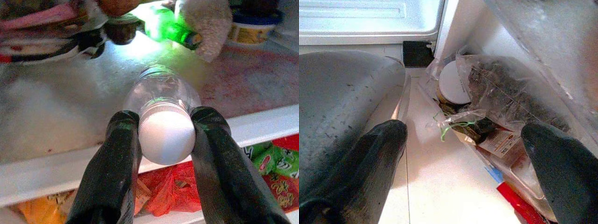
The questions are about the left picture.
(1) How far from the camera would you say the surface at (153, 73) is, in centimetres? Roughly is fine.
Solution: 14 centimetres
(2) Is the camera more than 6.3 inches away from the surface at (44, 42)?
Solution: yes
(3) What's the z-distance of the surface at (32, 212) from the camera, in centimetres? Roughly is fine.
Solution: 26 centimetres
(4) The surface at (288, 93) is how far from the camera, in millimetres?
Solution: 261 millimetres
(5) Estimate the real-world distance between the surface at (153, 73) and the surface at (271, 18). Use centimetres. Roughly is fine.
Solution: 36 centimetres
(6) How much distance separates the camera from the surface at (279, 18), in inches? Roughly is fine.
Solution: 15 inches
